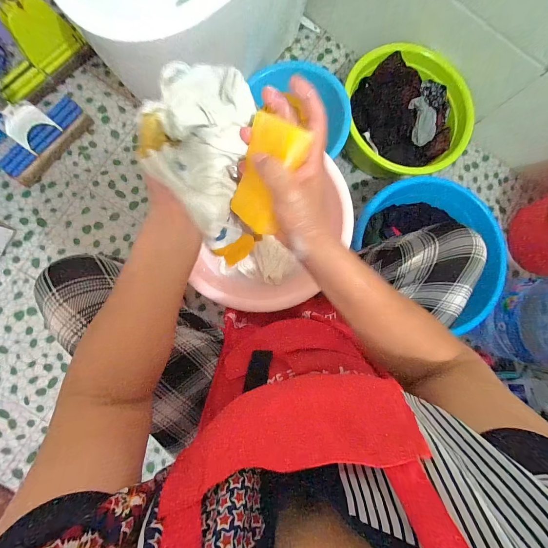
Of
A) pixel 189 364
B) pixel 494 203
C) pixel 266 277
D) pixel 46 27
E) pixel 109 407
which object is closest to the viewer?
pixel 109 407

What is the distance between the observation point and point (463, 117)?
0.796m

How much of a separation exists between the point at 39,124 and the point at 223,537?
985 millimetres

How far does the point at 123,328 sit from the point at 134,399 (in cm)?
7.2

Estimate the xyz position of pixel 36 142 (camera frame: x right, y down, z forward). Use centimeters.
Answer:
(-64.1, -35.6, 73.6)

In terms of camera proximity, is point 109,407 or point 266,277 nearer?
point 109,407

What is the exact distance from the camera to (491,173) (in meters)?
0.971

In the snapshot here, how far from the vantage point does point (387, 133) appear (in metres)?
0.843

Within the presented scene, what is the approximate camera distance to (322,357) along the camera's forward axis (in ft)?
1.379

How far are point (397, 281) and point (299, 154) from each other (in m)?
0.314

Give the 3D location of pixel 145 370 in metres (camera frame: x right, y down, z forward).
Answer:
(-0.133, 0.100, 0.282)

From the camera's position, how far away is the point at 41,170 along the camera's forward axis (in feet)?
2.568

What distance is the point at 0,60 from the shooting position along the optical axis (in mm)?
783

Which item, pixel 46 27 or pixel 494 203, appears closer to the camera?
pixel 46 27

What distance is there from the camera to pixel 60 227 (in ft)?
2.630

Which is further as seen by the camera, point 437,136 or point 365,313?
point 437,136

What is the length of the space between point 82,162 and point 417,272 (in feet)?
3.129

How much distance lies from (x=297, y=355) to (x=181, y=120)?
1.142 feet

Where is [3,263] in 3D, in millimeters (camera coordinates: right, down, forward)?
(-773, -31, 777)

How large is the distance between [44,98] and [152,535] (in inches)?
43.88

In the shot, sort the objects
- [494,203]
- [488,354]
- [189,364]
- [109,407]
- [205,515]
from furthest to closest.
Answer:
[494,203]
[488,354]
[189,364]
[109,407]
[205,515]

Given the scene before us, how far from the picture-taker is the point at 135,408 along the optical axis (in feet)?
0.887

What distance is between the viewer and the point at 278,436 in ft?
0.821
